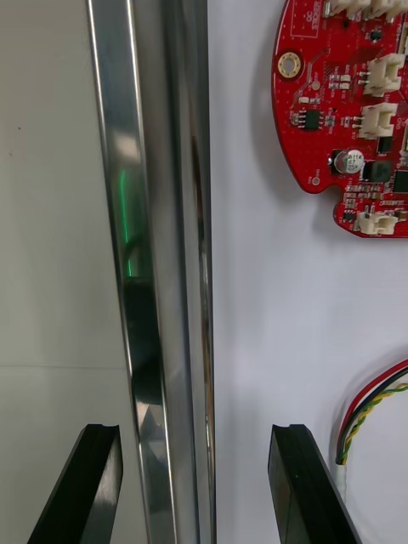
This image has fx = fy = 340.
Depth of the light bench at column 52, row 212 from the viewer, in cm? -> Somewhere near 11.7 cm.
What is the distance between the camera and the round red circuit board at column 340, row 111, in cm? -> Depth: 8.9 cm.
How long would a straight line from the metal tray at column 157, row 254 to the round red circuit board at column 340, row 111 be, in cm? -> approx 6.2 cm
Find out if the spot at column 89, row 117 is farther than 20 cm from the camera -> No
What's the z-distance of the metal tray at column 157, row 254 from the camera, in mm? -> The metal tray at column 157, row 254 sits about 88 mm away.
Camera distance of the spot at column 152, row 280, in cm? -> About 8.9 cm from the camera.
